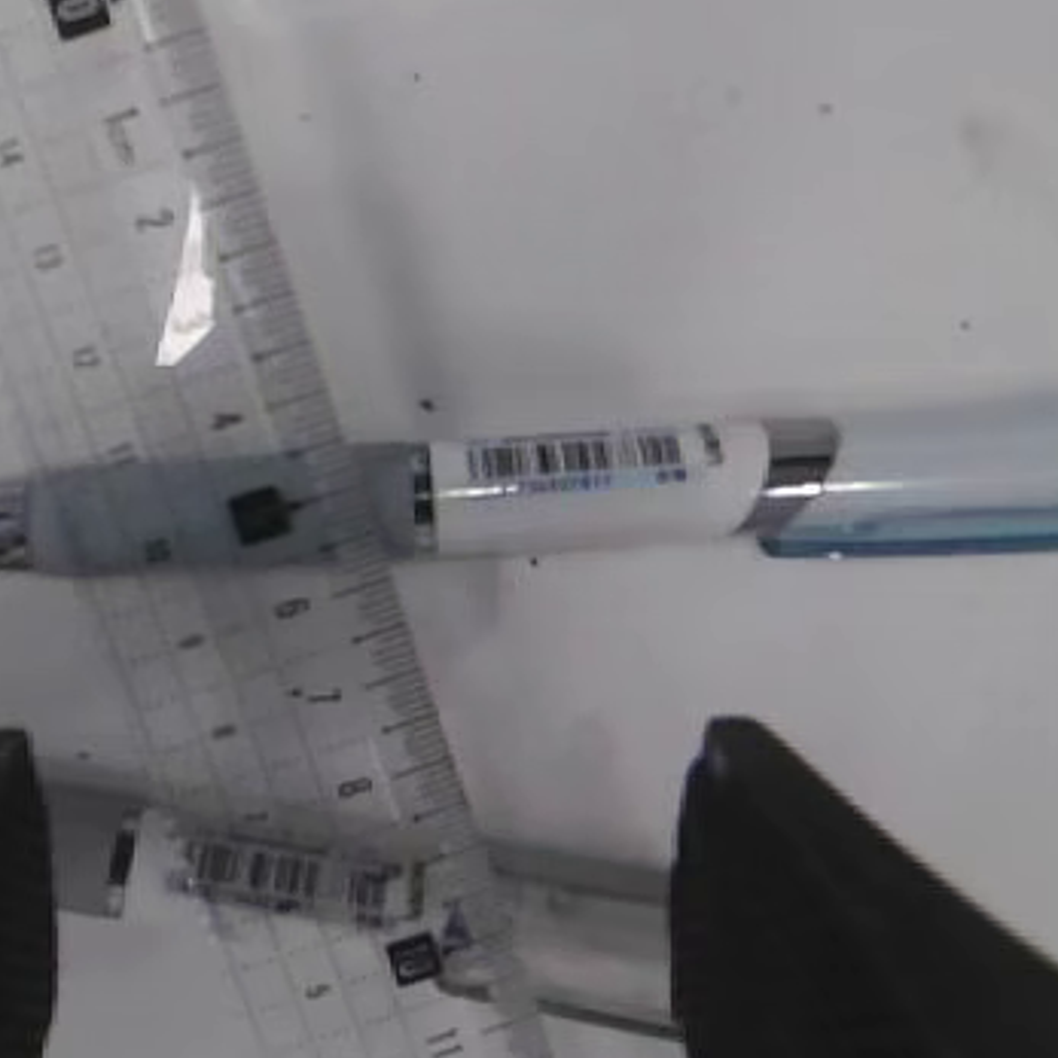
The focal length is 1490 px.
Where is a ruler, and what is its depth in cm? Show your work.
Pixel: (65, 102)
Edge pixels: (117, 665), (388, 572)
Size in pixels = √((388 - 117)² + (665 - 572)²) = 287 px
Physical size ≈ 2.9 cm
Depth = focal length × physical size / size in pixels = 1490 × 2.9 / 287 = 15.1 cm
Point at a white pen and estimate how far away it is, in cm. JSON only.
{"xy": [1032, 474], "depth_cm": 15.1}
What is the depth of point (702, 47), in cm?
15.1
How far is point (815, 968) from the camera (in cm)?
9.0
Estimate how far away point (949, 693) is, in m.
0.164
